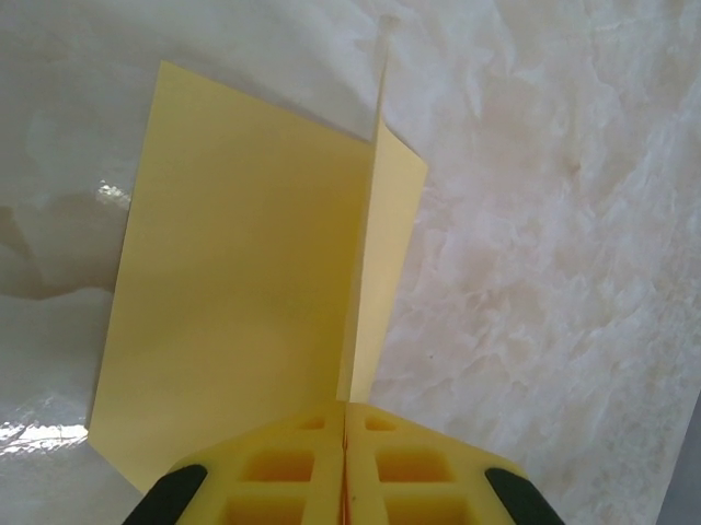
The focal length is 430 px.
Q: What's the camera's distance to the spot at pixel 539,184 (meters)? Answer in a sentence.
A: The spot at pixel 539,184 sits 0.201 meters from the camera.
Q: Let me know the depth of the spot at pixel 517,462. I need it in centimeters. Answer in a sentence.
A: In this image, the depth of the spot at pixel 517,462 is roughly 25.0 centimeters.
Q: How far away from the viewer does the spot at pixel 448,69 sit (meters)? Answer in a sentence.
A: Looking through the camera, the spot at pixel 448,69 is about 0.153 meters away.
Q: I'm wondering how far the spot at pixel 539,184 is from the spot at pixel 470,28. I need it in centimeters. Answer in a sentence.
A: The Euclidean distance from the spot at pixel 470,28 to the spot at pixel 539,184 measures 8.1 centimeters.
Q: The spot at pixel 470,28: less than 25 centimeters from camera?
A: yes
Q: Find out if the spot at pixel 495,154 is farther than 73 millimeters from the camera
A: yes
